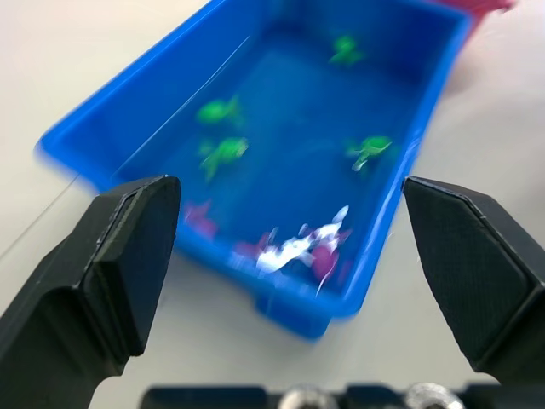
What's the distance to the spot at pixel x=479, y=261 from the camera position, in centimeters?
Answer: 6.7 cm.
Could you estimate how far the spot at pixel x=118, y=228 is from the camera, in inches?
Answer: 2.5 in.
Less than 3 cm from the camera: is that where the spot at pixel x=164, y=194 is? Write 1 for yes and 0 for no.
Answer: 0
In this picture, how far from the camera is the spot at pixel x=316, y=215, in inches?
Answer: 9.7 in.
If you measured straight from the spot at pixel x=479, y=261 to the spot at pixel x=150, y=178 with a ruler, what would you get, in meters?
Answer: 0.076 m.
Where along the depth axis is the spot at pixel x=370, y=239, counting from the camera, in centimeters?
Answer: 17.3 cm.
